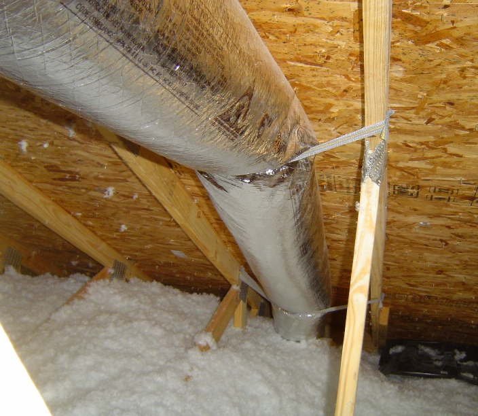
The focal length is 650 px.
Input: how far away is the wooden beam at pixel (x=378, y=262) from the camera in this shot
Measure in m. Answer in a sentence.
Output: Seen from the camera, the wooden beam at pixel (x=378, y=262) lies at a depth of 2.45 m.
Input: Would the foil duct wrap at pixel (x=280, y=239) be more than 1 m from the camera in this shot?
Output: yep
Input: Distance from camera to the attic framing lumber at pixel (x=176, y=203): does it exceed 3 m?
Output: nope
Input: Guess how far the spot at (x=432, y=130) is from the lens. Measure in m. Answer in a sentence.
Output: The spot at (x=432, y=130) lies at roughly 2.02 m from the camera.
